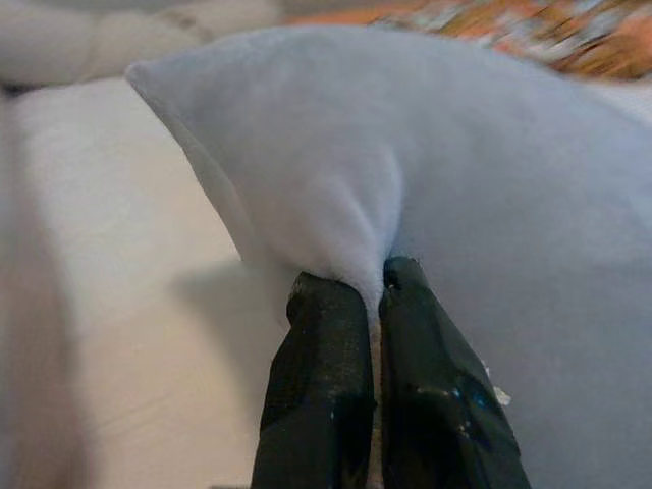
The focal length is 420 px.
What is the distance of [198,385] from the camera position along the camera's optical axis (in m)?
0.310

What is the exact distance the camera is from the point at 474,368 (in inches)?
2.59

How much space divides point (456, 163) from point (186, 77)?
147 millimetres

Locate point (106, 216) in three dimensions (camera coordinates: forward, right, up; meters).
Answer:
(0.501, -0.272, 0.037)

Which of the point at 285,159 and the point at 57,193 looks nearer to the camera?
the point at 285,159

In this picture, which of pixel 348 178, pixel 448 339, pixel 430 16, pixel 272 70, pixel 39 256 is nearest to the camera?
pixel 448 339

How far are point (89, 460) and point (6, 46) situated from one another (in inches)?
35.91

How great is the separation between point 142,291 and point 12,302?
0.106 meters

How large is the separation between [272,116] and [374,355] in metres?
0.102

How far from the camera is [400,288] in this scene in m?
0.076

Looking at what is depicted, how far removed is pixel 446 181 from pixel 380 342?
0.231 ft

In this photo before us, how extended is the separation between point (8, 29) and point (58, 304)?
769 millimetres

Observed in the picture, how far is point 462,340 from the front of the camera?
0.070m

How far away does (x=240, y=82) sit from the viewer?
0.593ft

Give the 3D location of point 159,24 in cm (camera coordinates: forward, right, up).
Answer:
(96.3, -40.1, 52.2)

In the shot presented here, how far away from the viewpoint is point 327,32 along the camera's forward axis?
189 millimetres

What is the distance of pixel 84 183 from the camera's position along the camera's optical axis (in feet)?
1.867

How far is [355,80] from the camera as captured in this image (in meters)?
0.149

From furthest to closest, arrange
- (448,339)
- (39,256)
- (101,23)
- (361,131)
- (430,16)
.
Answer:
(430,16) > (101,23) > (39,256) > (361,131) > (448,339)

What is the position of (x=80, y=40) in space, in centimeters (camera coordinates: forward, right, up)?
(87.6, -53.2, 44.3)

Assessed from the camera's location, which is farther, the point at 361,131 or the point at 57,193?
the point at 57,193

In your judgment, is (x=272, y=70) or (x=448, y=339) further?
(x=272, y=70)

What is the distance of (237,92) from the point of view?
0.177 metres
